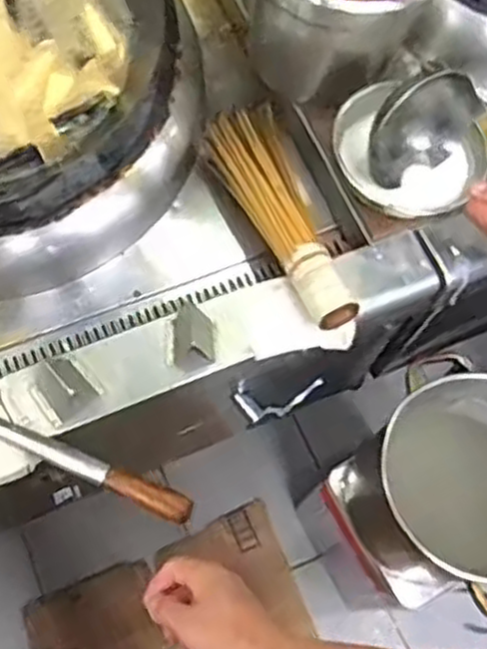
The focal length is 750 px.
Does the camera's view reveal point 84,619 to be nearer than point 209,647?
No

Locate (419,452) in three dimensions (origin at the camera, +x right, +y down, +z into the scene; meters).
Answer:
(0.265, 0.193, 1.169)

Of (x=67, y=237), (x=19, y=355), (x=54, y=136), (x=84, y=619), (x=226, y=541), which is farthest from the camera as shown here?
(x=226, y=541)

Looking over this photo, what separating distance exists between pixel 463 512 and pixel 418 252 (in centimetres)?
47.8

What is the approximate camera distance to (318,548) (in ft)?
5.065

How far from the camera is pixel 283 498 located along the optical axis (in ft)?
5.175

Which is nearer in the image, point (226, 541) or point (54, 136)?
point (54, 136)

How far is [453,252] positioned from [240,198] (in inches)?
10.05

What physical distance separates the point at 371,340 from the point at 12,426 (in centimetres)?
54.8

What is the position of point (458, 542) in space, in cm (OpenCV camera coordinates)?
(32.7, 33.5, 118.8)

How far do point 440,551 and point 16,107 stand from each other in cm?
90.7

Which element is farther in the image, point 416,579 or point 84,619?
point 84,619

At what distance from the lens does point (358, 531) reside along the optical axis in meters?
1.185

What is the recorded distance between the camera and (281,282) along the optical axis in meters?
0.853

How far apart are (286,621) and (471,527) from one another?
50.9 centimetres

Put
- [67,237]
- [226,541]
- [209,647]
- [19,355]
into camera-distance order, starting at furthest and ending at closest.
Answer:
[226,541] > [67,237] > [19,355] > [209,647]

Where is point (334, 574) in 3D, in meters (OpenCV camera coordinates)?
(0.179, 0.499, 1.527)

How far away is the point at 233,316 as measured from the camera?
82.4 centimetres

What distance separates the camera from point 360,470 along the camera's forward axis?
1215 mm

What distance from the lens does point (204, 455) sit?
5.152ft

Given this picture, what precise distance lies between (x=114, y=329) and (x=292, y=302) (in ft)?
0.714

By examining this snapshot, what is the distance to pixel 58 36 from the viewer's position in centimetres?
79.6

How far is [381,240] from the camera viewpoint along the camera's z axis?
90.6 centimetres
